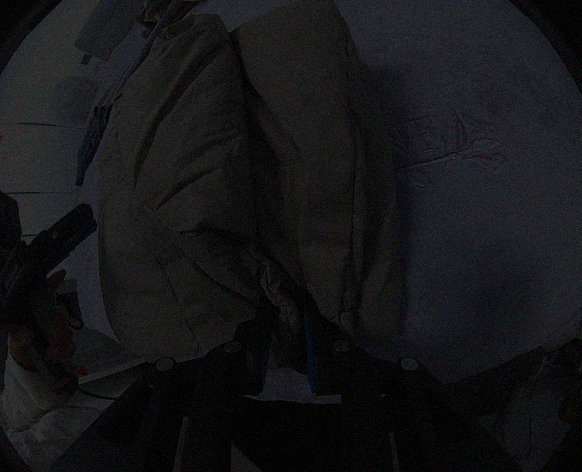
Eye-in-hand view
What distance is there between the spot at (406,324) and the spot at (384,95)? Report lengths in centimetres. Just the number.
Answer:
19.8
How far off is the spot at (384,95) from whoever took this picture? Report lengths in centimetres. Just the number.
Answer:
15.5
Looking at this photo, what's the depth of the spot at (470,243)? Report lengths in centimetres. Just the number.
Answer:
12.4
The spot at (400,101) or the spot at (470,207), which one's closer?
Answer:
spot at (470,207)
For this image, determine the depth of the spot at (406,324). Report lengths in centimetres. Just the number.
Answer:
14.7
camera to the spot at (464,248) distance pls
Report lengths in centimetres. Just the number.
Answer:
12.6
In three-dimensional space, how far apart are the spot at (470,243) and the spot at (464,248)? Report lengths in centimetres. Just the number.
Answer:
0.6
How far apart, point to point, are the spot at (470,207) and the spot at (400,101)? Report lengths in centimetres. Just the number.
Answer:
10.9
